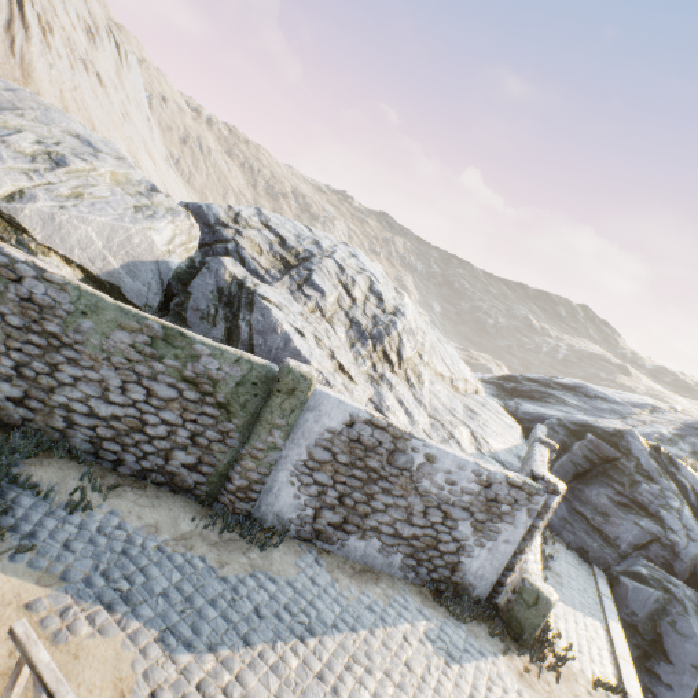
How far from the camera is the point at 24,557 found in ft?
18.8

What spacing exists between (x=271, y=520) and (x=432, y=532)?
3.35 metres

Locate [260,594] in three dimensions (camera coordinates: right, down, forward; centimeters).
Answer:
(-145, 394, 721)

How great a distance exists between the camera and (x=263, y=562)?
26.0 ft

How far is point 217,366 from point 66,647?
4.36m

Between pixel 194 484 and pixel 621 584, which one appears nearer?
pixel 194 484

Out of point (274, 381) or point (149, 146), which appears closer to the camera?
point (274, 381)

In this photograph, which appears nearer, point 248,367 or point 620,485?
point 248,367

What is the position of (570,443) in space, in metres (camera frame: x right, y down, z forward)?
(9.51, 4.01, 19.66)

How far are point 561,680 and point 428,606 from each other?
9.41 feet

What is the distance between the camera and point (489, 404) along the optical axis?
21.6m

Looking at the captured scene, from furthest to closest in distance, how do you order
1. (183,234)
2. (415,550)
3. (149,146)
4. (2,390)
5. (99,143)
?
(149,146), (99,143), (183,234), (415,550), (2,390)

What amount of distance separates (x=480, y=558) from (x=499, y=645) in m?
1.53

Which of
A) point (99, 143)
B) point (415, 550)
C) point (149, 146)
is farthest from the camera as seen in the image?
point (149, 146)

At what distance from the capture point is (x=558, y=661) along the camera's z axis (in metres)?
9.52

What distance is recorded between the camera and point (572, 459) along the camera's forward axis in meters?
18.5

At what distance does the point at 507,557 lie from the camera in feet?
32.2

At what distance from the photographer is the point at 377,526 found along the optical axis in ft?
30.2

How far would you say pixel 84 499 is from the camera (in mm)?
7120

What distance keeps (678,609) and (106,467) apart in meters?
16.6

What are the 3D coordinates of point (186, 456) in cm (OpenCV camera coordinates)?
(-311, 204, 831)

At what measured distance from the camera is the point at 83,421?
7869 mm

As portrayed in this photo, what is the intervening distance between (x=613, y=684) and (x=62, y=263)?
48.5 ft
